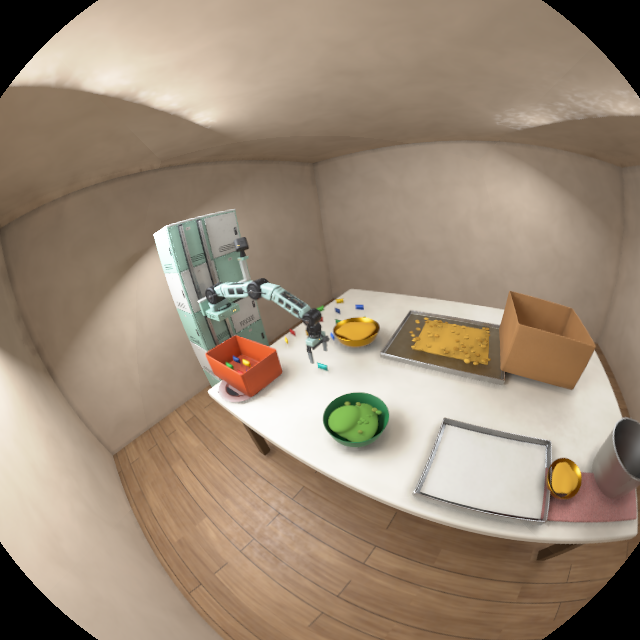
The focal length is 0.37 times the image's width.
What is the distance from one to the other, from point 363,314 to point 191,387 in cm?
199.5

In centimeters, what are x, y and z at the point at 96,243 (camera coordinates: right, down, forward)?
(-188.9, -64.7, 126.5)

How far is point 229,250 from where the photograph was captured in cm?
157.7

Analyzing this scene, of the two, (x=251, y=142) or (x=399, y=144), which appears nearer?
(x=251, y=142)

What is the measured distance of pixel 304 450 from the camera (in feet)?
2.754

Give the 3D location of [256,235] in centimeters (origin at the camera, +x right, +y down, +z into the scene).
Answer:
(-77.9, -103.7, 268.4)

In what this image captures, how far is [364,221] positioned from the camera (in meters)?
3.217

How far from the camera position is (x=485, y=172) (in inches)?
75.04

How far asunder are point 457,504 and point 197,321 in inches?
67.69

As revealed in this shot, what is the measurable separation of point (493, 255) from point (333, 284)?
2653 millimetres

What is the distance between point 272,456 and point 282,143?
292.8cm

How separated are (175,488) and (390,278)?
11.959 feet

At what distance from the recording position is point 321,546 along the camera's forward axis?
0.915m

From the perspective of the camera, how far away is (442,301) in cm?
182.3

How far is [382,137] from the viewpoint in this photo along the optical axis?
2046mm

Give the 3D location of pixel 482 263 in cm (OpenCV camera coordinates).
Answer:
(209.1, -72.7, 246.0)

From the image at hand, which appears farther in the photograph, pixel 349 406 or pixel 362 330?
pixel 362 330

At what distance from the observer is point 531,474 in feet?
1.514

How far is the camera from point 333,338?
1.536 meters

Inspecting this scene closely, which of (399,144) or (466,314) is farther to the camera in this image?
(399,144)

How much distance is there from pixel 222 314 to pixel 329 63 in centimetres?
156.9

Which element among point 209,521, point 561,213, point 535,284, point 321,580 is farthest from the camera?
point 535,284

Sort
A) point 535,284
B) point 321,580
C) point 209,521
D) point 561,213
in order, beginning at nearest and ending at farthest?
point 321,580 → point 209,521 → point 561,213 → point 535,284
